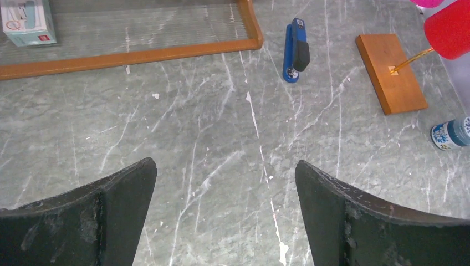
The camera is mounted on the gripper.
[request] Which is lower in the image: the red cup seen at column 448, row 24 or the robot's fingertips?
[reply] the robot's fingertips
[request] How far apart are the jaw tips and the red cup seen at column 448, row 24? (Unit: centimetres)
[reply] roughly 44.1 cm
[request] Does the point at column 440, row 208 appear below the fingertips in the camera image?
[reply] yes
